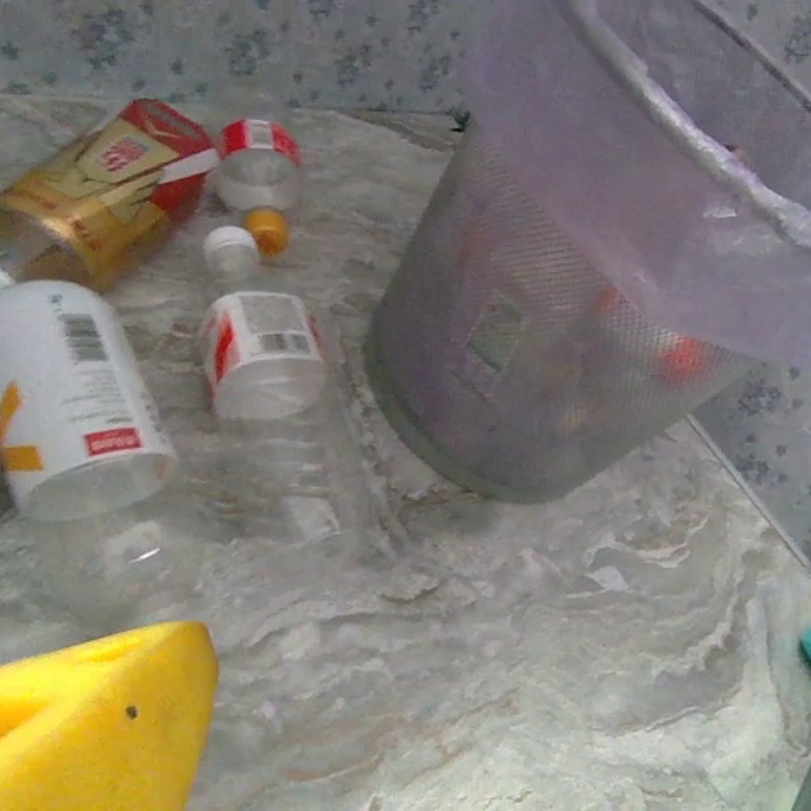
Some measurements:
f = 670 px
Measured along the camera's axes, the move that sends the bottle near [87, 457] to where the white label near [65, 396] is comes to 0.015 m to the left, 0.026 m up and 0.008 m forward.
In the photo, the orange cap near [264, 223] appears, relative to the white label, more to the right.
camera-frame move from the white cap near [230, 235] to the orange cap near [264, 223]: 0.013 m to the right, 0.014 m up and 0.024 m forward
